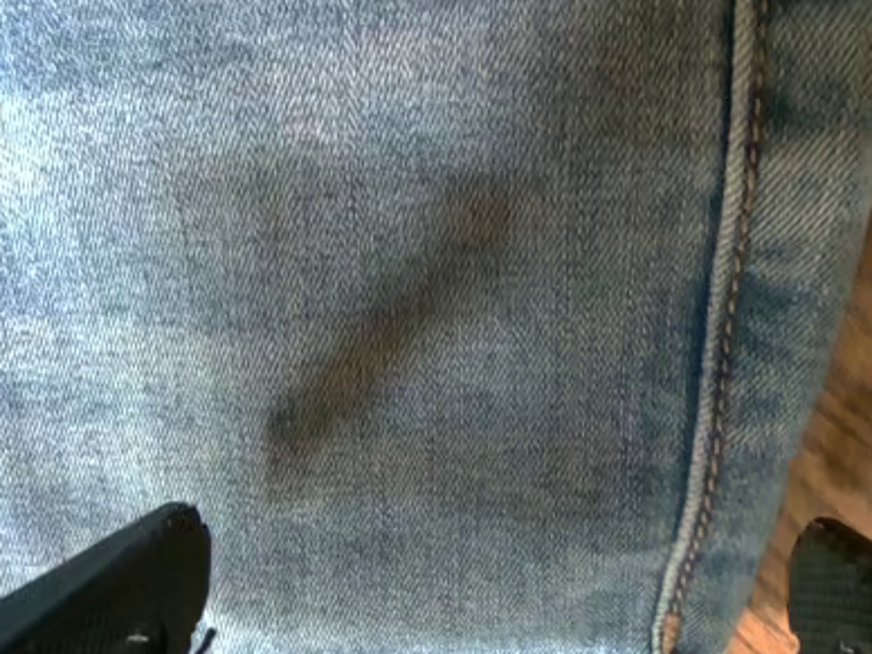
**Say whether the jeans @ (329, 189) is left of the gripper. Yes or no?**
Yes

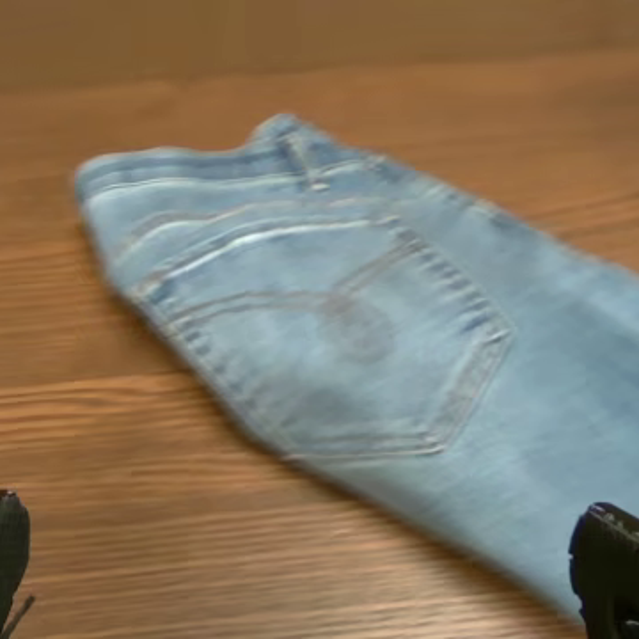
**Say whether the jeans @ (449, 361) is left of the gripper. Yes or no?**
No

